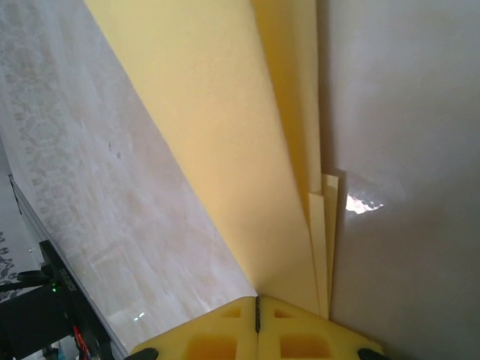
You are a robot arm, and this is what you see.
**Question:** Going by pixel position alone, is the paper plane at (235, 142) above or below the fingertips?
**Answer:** Above

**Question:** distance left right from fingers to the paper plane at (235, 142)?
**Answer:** Left 0.6 cm

